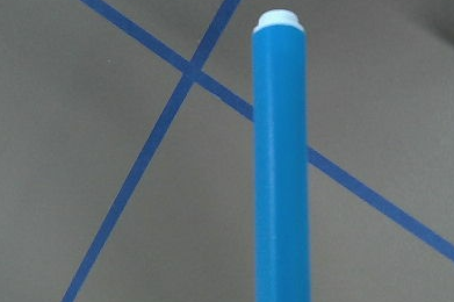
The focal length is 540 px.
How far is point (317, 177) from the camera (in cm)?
37.4
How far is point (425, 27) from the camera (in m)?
0.321
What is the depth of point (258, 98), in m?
0.146
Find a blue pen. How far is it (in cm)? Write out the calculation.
Pixel: (279, 40)
Endpoints: (256, 219), (307, 218)
Apparent size = √((307 − 256)² + (219 − 218)²) = 51 px
True size ≈ 1.4 cm
Depth = focal length × true size / apparent size = 540 × 1.4 / 51 = 14.8 cm
